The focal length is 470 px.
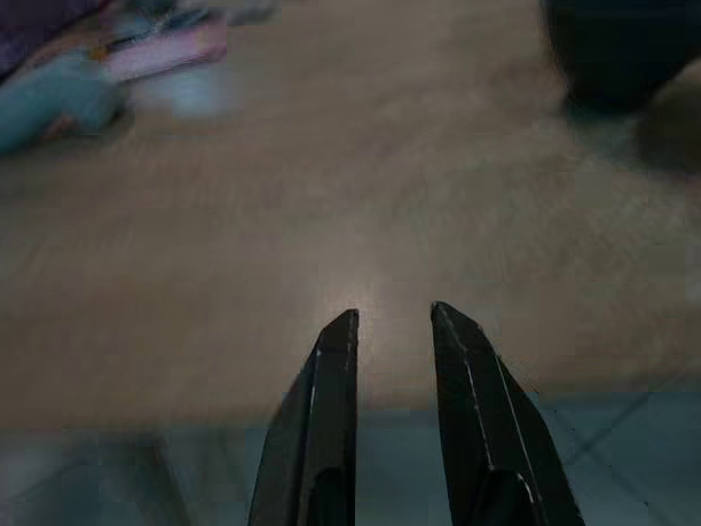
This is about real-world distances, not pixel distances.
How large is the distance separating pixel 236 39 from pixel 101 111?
0.524ft

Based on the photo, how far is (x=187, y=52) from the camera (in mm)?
440

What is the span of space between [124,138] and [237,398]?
9.77 inches

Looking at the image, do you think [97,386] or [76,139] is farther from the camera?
[76,139]

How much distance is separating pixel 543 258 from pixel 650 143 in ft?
0.36

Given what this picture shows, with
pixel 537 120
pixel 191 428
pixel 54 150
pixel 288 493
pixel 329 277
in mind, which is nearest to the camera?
pixel 288 493

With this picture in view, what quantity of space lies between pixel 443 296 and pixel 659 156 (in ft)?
0.49

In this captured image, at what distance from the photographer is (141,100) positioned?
1.263 feet

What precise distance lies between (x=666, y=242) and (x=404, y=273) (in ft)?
0.38

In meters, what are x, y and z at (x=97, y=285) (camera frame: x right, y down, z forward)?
(-0.127, 0.012, 0.238)

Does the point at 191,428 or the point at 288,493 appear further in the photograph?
the point at 191,428

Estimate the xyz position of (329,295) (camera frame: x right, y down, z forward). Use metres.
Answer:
(-0.009, 0.014, 0.210)

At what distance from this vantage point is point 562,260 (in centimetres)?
20.2

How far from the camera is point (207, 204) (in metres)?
0.27

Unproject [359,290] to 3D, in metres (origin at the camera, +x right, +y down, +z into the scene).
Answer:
(0.004, 0.012, 0.209)

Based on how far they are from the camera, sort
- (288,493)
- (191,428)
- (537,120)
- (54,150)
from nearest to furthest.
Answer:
(288,493), (191,428), (537,120), (54,150)

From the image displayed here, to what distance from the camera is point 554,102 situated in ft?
0.96

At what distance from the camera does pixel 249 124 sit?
0.33m

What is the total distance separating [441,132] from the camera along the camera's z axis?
0.29m

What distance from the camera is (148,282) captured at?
0.767 feet

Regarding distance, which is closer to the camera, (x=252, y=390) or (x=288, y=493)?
(x=288, y=493)

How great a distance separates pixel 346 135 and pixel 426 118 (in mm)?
53

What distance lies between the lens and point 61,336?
218 millimetres
